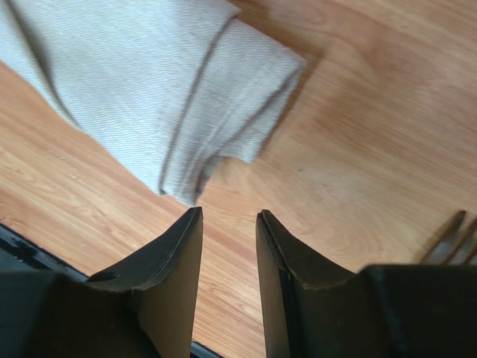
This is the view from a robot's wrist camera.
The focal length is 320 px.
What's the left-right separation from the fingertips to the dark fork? 11.2 cm to the right
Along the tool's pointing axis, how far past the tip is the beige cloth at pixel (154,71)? 4.0 cm
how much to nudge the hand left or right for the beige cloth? 3.1 cm to the left
